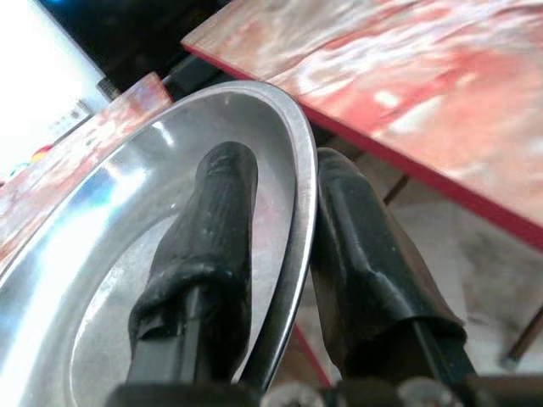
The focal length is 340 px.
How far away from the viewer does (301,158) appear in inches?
3.53

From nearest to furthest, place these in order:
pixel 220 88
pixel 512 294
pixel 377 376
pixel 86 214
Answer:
pixel 377 376, pixel 220 88, pixel 86 214, pixel 512 294

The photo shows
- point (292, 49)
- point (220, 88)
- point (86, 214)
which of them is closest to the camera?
point (220, 88)

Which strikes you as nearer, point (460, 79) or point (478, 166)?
point (478, 166)

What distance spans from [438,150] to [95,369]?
0.201 metres

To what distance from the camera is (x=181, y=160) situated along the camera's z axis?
195mm

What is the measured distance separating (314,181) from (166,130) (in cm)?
13.9

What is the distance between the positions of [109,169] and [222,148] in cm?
14.7

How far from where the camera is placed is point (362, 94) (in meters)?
0.259

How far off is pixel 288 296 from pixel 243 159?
0.035 meters

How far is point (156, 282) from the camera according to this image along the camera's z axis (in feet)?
0.214

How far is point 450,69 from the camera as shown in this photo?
0.231 meters

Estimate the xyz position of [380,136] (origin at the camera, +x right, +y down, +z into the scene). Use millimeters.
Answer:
(69, -40, 217)

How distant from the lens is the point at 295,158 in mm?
92

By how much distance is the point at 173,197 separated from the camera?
198mm

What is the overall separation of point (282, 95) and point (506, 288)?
0.964 m

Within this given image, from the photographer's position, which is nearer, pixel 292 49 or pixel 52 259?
pixel 52 259

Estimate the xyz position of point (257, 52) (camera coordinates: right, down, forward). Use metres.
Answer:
(-0.018, -0.194, 0.448)

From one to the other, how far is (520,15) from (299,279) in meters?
0.281

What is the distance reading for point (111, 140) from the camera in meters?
0.537

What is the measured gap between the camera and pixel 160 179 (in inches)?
8.05

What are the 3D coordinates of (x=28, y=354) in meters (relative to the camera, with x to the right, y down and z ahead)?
(-0.122, 0.077, 0.173)

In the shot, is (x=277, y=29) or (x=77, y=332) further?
(x=277, y=29)
